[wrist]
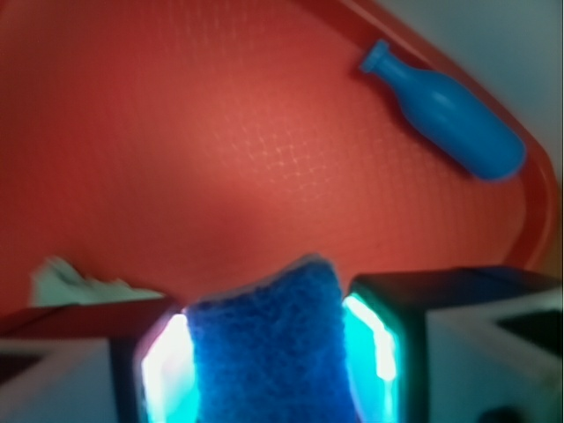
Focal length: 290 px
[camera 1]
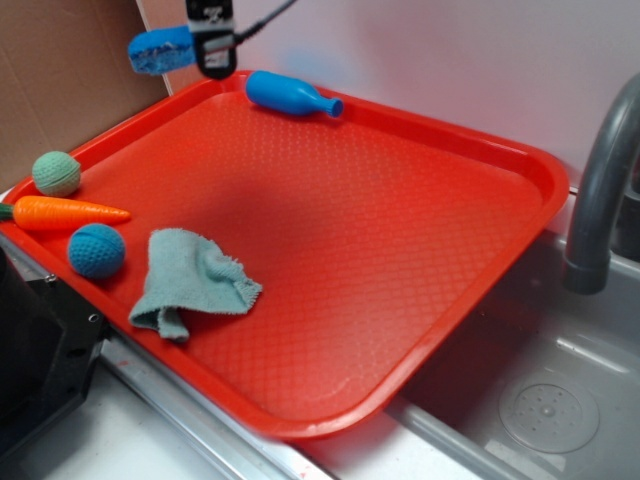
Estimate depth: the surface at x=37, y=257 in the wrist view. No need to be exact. Roughly 173mm
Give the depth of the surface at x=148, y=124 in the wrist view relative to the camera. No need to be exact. Roughly 168mm
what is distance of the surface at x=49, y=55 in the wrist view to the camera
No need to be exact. Roughly 156mm
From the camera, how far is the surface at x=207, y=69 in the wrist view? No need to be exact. Roughly 166mm
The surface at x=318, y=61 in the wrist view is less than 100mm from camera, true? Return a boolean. False
